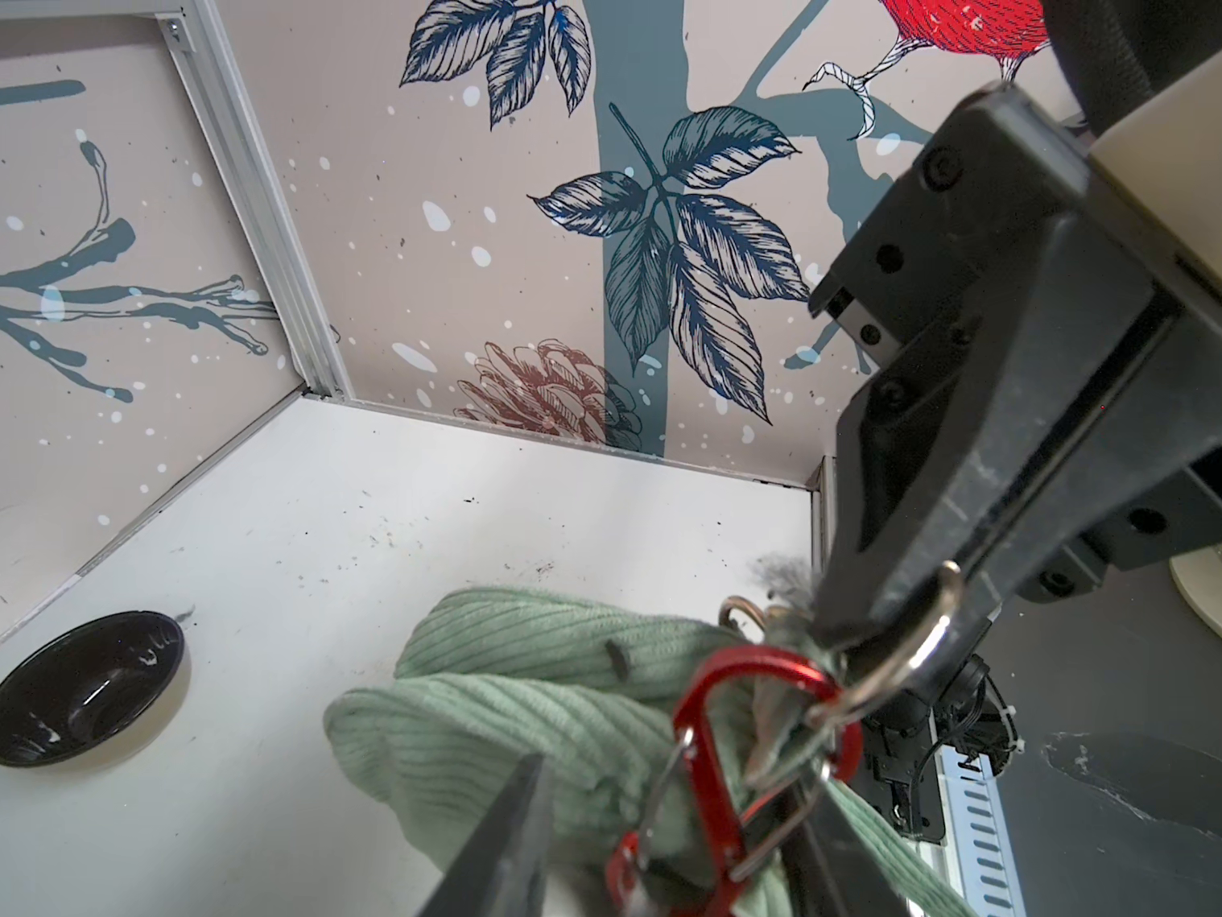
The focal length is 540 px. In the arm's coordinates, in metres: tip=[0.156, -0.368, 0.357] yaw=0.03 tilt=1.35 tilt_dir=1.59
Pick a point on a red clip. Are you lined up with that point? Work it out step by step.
Red clip: at (714, 799)
Going straight down, the gripper lands at: (670, 779)
Error right in the image ≈ 0.007 m
Error up in the image ≈ -0.005 m
Image right, in the arm's axes = (cos(yaw), sin(yaw)) = (cos(0.03), sin(0.03)) = (1.000, 0.030)
Image up, in the arm's axes = (-sin(yaw), cos(yaw)) = (-0.030, 1.000)
Move = error right · image right + error up · image up = 0.007 · (1.000, 0.030) + (-0.005) · (-0.030, 1.000) = (0.007, -0.005) m
Goal = tip + move = (0.156, -0.368) + (0.007, -0.005) = (0.163, -0.373) m
Distance to move = √(0.007² + (-0.005)²) = 0.009 m
Lined up (within 0.02 m)? 0.009 < 0.02, so yes
